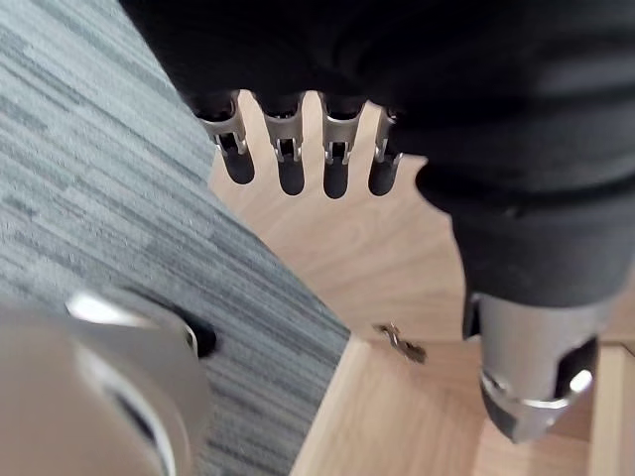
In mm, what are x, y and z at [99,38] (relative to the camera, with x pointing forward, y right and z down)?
(574, -436, -403)

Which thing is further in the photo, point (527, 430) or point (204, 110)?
point (204, 110)

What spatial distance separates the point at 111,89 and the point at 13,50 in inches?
6.25

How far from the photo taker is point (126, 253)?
50.4cm

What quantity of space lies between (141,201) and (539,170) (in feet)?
2.01

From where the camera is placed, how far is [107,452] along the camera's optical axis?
14.0 centimetres

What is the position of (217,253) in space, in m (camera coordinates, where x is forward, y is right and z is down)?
(0.570, -0.205, 0.013)

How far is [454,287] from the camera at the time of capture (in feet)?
1.10

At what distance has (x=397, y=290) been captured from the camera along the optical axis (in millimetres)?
406

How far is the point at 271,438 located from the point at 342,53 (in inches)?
24.11

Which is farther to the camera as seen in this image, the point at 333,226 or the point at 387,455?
the point at 387,455

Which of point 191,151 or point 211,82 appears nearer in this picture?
point 211,82

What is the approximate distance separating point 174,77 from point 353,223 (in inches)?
11.69

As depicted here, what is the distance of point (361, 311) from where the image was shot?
514mm

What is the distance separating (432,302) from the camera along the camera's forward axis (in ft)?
1.25

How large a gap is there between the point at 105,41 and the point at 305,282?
0.61 metres

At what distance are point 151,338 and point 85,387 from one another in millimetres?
68

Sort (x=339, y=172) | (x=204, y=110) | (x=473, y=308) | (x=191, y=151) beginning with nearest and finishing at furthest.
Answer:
(x=473, y=308) → (x=204, y=110) → (x=339, y=172) → (x=191, y=151)

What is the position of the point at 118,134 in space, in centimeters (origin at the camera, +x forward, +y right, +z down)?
(54.6, -37.7, -20.4)

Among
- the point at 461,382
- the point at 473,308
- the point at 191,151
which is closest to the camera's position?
the point at 473,308

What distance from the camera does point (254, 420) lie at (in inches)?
20.58

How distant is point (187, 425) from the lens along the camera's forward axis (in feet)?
0.60

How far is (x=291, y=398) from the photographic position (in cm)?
56.0
